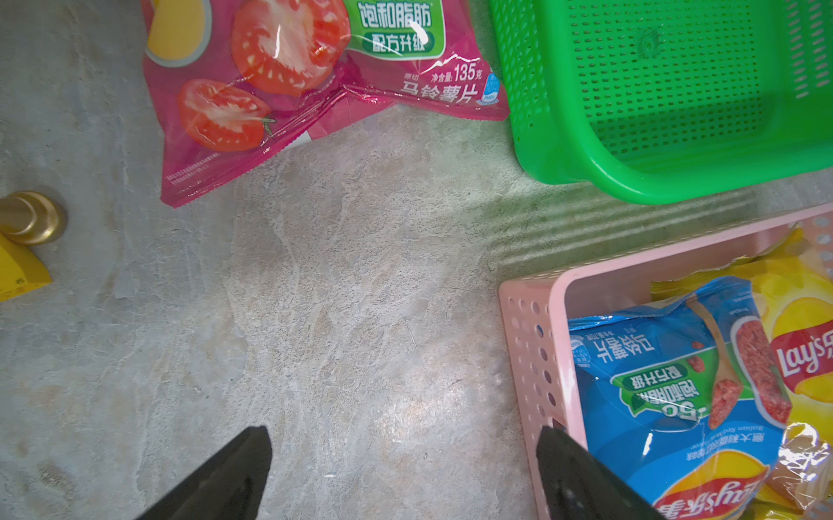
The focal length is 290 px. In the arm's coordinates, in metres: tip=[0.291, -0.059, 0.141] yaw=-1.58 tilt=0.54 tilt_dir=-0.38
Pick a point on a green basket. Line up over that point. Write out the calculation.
Green basket: pixel (672, 100)
Spot straight below the gripper: (369, 346)
Gap right in the image ≈ 0.287 m
Gap up in the image ≈ 0.210 m
Image right, in the arm's axes = (cos(yaw), sin(yaw)) = (cos(-1.58), sin(-1.58)) = (-0.009, -1.000)
Image up, in the arm's axes = (-sin(yaw), cos(yaw)) = (1.000, -0.009)
Move = gap right × image right + gap up × image up = 0.287 × (-0.009, -1.000) + 0.210 × (1.000, -0.009) = (0.207, -0.289) m
Goal = tip + move = (0.291, -0.059) + (0.207, -0.289) = (0.498, -0.348) m
Length of the move = √(0.207² + (-0.289)²) = 0.355 m
Already lined up (within 0.02 m)? 0.355 ≥ 0.02, so no
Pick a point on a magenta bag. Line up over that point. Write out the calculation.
Magenta bag: pixel (264, 74)
Spot straight below the gripper: (369, 346)
Gap right in the image ≈ -0.056 m
Gap up in the image ≈ 0.136 m
Image right, in the arm's axes = (cos(yaw), sin(yaw)) = (cos(-1.58), sin(-1.58)) = (-0.009, -1.000)
Image up, in the arm's axes = (-sin(yaw), cos(yaw)) = (1.000, -0.009)
Move = gap right × image right + gap up × image up = -0.056 × (-0.009, -1.000) + 0.136 × (1.000, -0.009) = (0.137, 0.055) m
Goal = tip + move = (0.291, -0.059) + (0.137, 0.055) = (0.428, -0.004) m
Length of the move = √(0.137² + 0.055²) = 0.148 m
Already lined up (within 0.02 m)? 0.148 ≥ 0.02, so no
